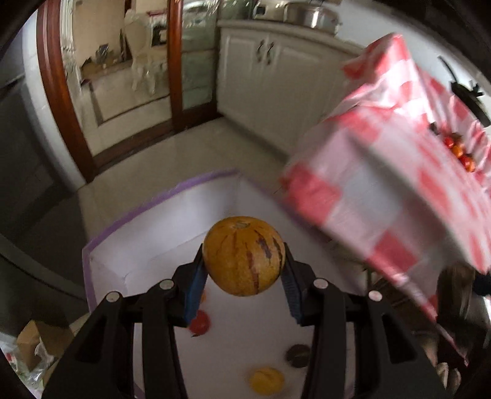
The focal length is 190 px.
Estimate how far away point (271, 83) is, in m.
0.845
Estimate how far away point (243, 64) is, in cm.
88.4
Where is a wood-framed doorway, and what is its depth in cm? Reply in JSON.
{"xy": [91, 165], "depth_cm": 91.3}
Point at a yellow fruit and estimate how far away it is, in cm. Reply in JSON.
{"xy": [242, 249], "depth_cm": 8.4}
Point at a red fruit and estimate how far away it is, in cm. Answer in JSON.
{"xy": [200, 324], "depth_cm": 20.8}
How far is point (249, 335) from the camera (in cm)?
22.0
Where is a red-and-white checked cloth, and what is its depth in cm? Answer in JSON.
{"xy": [369, 175], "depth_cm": 13.9}
